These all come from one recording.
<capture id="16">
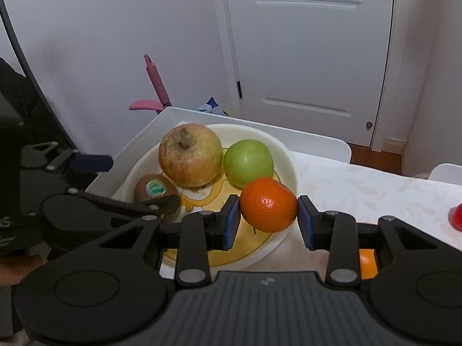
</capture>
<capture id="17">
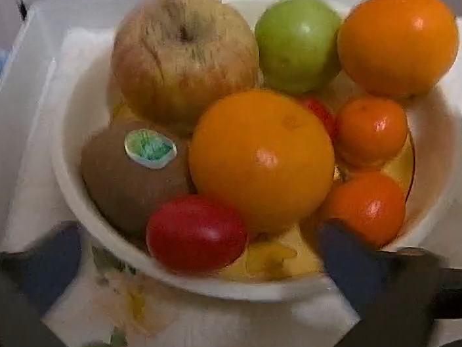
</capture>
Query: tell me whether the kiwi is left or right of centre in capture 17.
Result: left
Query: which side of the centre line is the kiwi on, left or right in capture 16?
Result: left
